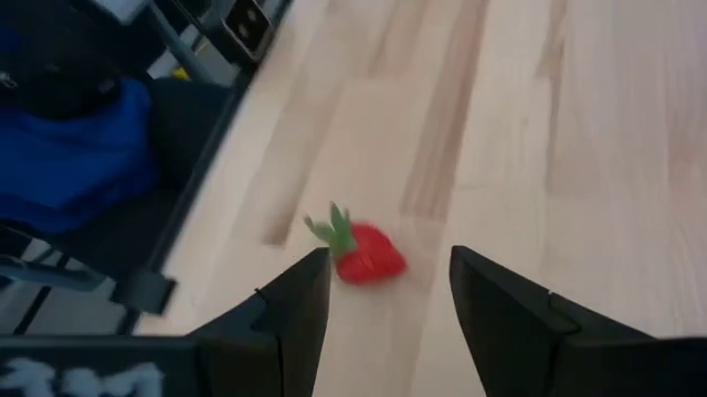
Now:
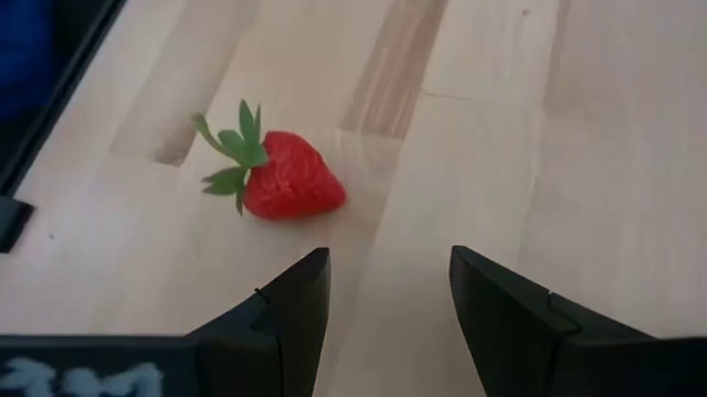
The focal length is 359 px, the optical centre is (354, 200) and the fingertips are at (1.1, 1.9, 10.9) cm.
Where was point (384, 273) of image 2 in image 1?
[438, 323]
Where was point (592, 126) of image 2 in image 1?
[583, 201]
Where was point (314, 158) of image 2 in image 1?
[383, 239]
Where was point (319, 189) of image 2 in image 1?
[387, 259]
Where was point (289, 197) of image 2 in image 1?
[367, 267]
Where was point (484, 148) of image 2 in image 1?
[505, 223]
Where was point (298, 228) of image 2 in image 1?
[374, 292]
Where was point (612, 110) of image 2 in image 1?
[597, 189]
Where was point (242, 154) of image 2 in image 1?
[335, 242]
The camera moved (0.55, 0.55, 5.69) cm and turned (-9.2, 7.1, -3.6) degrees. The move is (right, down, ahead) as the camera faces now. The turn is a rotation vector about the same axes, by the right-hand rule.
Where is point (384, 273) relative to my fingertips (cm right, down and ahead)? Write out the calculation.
In image 1: (438, 323)
Lens distortion: small, but the shift is too small to rely on once the turn is undone
Estimated depth ~ 12.5 cm
Right of the camera = (x - centre x) * depth / focal length = (384 - 354) * 12.5 / 359 = 1.0 cm
Down from the camera = (y - centre y) * depth / focal length = (273 - 200) * 12.5 / 359 = 2.5 cm
Offset = (right, down, depth) - fingertips = (1.0, 2.5, 12.5) - (1.1, 1.9, 10.9) = (-0.1, 0.6, 1.6) cm
Between the fingers? maybe
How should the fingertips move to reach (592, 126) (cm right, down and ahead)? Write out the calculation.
In image 1: (583, 201)
Lens distortion: small
Without the rotation = (583, 201) rotated by (9.2, -7.1, 3.6) degrees = (528, 157)
Parallax in x = 528 - 592 = -64 px
Pixels from centre = 528 - 354 = 174 px
Depth = (focal length * move right - pixels from centre * move ahead) / parallax = (359 * 0.55 - 174 * 5.69) / (-64) = (197.45 - 990.06) / (-64) = -792.61 / (-64) = 12.4 cm
Right of the camera = (x - centre x) * depth / focal length = (592 - 354) * 12.4 / 359 = 8.2 cm
Down from the camera = (y - centre y) * depth / focal length = (126 - 200) * 12.4 / 359 = -2.6 cm
Offset = (right, down, depth) - fingertips = (8.2, -2.6, 12.4) - (1.1, 1.9, 10.9) = (7.1, -4.5, 1.5) cm
Between the fingers? no
